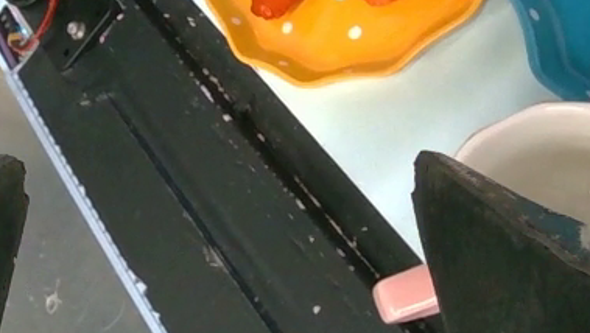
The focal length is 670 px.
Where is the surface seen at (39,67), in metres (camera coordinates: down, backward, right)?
(-0.079, -0.516, -0.206)

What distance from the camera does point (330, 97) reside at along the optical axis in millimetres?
401

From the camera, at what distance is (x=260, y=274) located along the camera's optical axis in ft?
1.315

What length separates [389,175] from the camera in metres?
0.378

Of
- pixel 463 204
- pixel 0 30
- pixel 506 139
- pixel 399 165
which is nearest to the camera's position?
pixel 463 204

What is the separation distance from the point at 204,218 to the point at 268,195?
47 mm

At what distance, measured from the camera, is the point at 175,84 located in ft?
1.484

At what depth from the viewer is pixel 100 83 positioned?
483 millimetres

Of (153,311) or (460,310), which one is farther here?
(153,311)

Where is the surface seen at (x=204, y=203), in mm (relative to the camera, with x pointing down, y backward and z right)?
(23, -425, -58)

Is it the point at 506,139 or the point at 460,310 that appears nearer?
the point at 460,310

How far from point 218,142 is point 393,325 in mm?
153

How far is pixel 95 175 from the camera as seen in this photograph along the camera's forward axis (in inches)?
18.50

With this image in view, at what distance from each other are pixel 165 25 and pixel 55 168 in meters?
0.137

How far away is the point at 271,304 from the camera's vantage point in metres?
0.395

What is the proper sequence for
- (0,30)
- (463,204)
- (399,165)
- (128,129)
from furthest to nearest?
(0,30), (128,129), (399,165), (463,204)

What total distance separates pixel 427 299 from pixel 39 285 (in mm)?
322

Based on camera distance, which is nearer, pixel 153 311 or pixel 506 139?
pixel 506 139

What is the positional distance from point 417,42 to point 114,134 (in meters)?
0.226

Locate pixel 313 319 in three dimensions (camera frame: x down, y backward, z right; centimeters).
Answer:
(8.3, -38.3, 0.9)

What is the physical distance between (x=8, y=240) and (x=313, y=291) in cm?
26.5

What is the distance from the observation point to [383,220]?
0.380 m

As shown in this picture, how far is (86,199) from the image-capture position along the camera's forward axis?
47.0 centimetres
